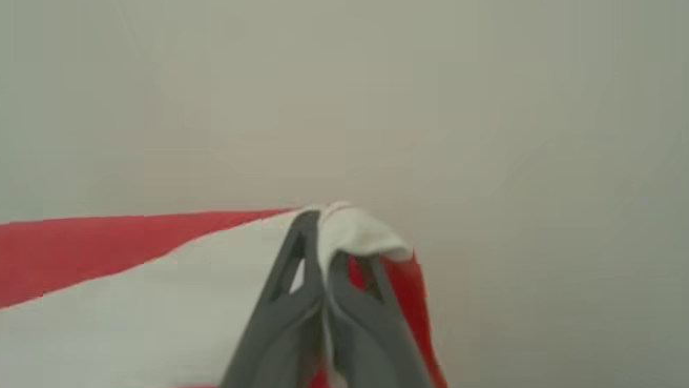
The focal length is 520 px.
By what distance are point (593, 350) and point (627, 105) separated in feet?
0.537

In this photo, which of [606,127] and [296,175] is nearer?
[606,127]

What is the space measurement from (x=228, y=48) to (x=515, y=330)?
269mm

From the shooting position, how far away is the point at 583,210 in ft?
1.016

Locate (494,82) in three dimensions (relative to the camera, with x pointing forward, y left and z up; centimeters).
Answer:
(29.9, -8.6, 6.4)

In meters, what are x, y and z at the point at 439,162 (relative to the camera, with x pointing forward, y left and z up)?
(0.324, -0.060, 0.020)

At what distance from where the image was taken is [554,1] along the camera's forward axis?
276mm

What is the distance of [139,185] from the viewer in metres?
0.397

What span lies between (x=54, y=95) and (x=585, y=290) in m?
0.403

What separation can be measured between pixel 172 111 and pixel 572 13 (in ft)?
0.858

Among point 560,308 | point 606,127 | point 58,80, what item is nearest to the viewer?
point 606,127

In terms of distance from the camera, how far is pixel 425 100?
313 mm

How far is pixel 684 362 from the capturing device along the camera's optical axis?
32.4 cm

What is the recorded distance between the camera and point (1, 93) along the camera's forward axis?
403 millimetres

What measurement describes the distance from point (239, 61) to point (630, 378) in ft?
1.096

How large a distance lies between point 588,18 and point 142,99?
0.952 feet

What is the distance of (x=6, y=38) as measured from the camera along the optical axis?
0.384m

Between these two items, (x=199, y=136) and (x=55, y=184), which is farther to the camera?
(x=55, y=184)

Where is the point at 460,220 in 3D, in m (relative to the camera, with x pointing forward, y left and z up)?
(0.334, -0.075, -0.017)

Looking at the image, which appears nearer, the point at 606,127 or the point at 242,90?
the point at 606,127

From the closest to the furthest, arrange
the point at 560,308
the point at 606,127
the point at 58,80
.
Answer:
the point at 606,127 < the point at 560,308 < the point at 58,80

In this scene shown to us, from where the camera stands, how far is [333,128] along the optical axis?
336mm

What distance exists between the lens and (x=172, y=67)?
353mm
